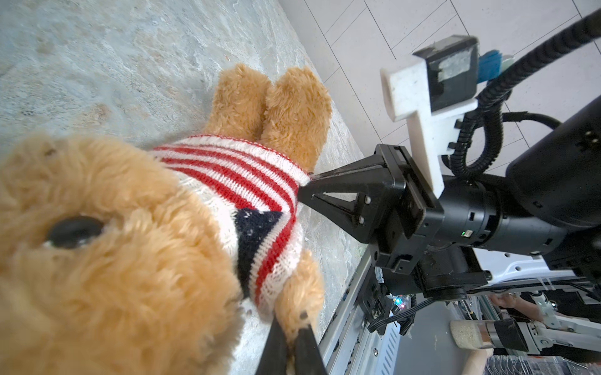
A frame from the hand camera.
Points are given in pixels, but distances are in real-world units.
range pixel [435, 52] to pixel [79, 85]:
28.2 centimeters
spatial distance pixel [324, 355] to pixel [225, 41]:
47.5 centimeters
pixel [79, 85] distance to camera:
19.0 centimeters
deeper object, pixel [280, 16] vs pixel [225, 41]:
Pixel [280, 16]
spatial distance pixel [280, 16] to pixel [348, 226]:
62.0 centimeters
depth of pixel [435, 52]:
11.7 centimeters
